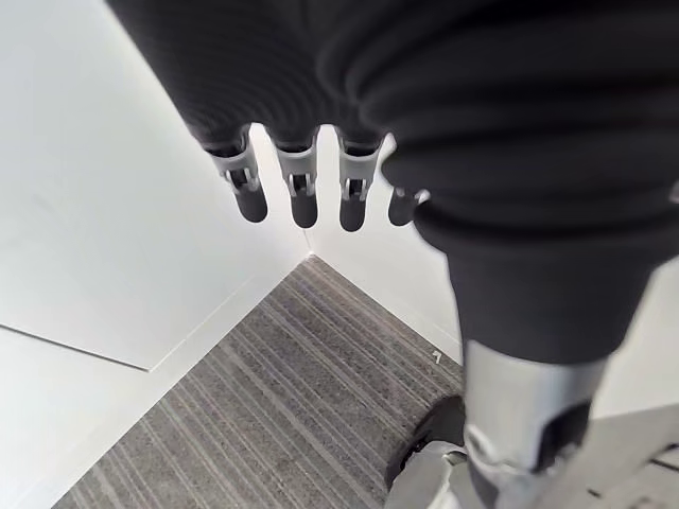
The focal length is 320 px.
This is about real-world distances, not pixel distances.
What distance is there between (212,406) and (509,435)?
0.693 m

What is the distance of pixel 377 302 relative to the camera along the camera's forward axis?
700 mm

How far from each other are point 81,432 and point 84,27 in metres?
0.639

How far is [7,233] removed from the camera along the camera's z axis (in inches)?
13.31

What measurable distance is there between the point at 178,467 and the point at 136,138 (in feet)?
1.940

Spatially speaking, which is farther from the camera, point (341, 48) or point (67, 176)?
point (67, 176)

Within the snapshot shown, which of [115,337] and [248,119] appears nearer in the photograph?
[248,119]

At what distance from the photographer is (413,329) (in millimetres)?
662

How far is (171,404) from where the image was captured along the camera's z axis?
0.660 meters

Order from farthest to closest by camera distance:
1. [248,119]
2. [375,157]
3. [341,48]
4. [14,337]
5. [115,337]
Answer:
[115,337], [14,337], [375,157], [248,119], [341,48]

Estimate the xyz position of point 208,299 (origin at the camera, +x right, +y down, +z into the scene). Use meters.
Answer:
(-0.266, 0.071, 0.605)

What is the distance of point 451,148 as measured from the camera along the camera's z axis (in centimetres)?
5.9

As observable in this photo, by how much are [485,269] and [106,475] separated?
2.798ft

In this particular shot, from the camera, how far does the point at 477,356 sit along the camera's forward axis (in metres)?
0.083

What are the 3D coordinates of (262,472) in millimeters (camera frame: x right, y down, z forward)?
(-160, 389, 591)

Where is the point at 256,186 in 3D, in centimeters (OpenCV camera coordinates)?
(-4.2, -3.4, 14.6)

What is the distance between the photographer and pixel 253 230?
586mm

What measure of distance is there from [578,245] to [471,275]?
20mm

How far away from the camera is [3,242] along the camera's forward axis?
0.339 m

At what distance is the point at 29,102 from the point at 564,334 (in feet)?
1.428

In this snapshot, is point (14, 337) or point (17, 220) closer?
point (17, 220)

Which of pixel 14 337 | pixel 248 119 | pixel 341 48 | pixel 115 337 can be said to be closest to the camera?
pixel 341 48

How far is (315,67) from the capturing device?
0.064m
